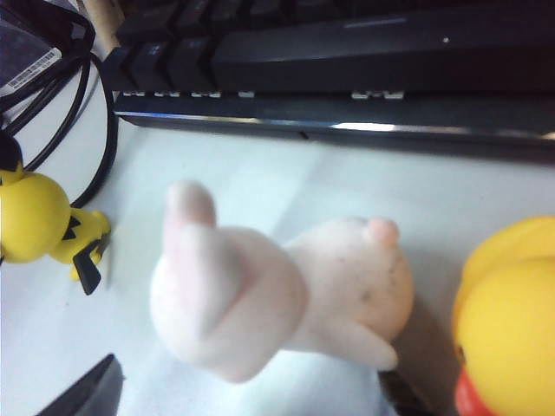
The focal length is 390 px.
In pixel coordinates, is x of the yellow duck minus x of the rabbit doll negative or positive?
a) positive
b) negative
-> a
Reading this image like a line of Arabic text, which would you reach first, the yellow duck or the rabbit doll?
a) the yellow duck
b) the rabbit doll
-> a
